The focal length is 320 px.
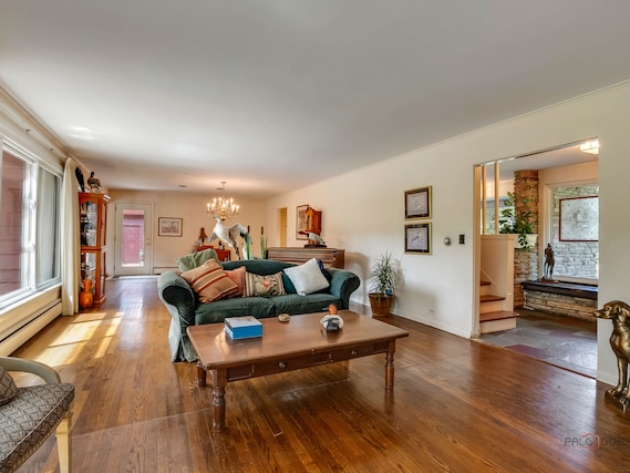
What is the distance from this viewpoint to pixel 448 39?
6.28 ft

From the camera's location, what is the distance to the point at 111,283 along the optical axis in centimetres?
748

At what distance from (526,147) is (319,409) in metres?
3.00

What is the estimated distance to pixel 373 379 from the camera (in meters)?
2.57

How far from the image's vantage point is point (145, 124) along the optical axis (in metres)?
3.45

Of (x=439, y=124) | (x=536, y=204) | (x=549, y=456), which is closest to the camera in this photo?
(x=549, y=456)

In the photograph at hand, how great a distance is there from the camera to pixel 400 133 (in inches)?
145

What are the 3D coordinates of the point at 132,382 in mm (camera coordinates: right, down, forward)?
(-1385, 1108, 2459)

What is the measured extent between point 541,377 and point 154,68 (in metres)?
3.78

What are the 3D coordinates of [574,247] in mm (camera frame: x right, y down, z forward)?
(4154, 177, 5162)

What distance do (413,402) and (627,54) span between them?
267cm

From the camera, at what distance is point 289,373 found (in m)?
2.69

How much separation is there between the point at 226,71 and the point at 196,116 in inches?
41.0

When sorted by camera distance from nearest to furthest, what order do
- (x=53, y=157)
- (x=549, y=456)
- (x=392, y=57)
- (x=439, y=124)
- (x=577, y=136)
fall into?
1. (x=549, y=456)
2. (x=392, y=57)
3. (x=577, y=136)
4. (x=439, y=124)
5. (x=53, y=157)

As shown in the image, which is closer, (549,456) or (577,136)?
(549,456)

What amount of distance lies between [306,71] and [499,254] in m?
3.84

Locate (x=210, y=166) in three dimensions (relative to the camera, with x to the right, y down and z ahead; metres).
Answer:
(-1.75, -1.17, 5.44)

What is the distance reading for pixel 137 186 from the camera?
7901 millimetres

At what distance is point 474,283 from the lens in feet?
11.9

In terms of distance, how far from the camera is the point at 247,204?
980 cm

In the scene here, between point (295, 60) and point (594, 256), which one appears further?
point (594, 256)

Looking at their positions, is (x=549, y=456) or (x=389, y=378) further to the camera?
(x=389, y=378)

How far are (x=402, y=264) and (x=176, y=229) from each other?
679cm
